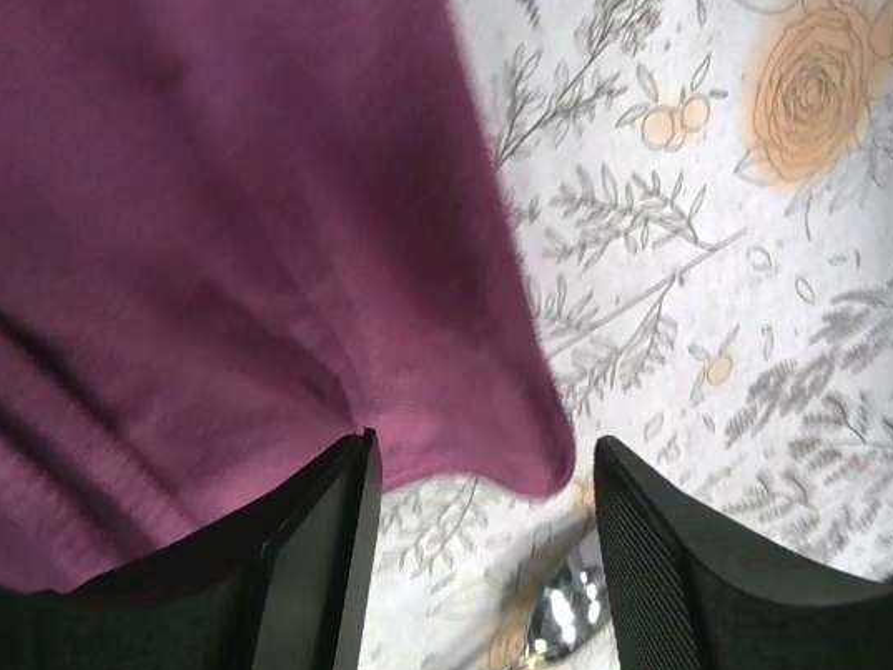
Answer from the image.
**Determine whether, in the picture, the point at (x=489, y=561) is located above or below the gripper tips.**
Below.

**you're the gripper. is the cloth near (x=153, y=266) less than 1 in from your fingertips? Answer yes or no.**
No.

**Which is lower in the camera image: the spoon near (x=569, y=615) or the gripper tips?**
The spoon near (x=569, y=615).

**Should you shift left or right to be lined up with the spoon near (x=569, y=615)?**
right

